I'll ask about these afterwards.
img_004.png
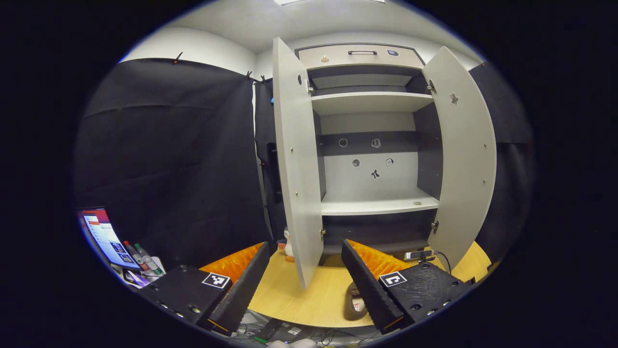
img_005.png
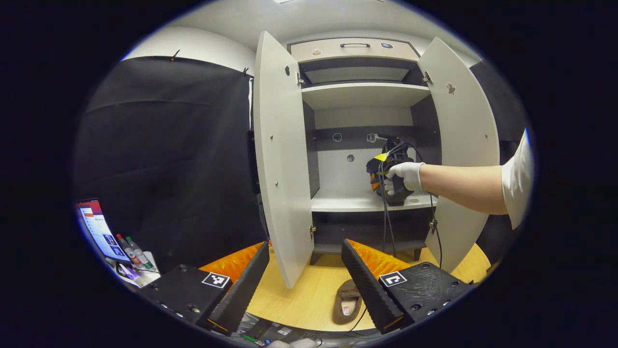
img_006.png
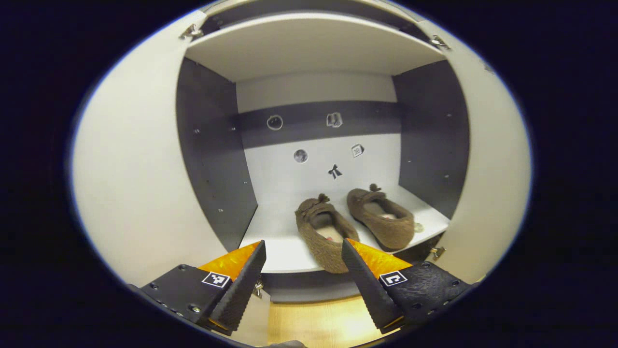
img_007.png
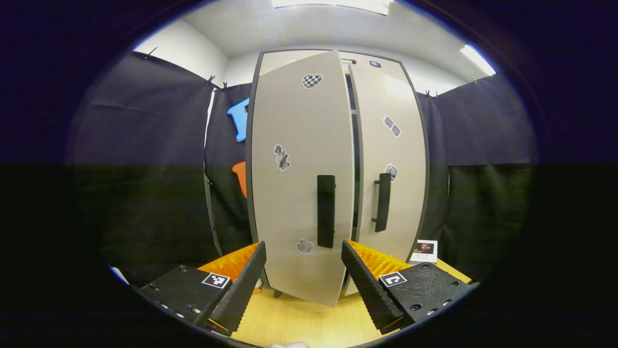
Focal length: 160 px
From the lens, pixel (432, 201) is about 73.4 centimetres away.
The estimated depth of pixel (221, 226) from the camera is 92.6 centimetres.
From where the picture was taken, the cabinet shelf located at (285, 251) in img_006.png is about 26.4 centimetres away.
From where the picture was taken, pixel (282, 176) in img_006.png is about 44.6 centimetres away.
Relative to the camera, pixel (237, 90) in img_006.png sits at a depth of 34.4 centimetres.
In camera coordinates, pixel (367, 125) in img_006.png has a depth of 41.2 centimetres.
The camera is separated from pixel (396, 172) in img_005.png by 34.4 centimetres.
